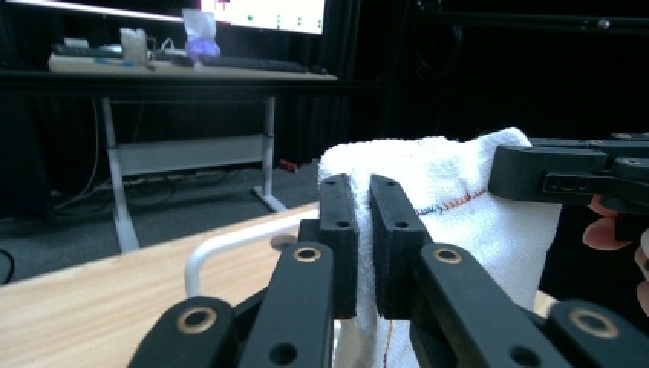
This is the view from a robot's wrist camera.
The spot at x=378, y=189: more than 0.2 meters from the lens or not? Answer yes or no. no
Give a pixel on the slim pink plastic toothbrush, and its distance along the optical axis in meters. The camera can't see the slim pink plastic toothbrush from here.
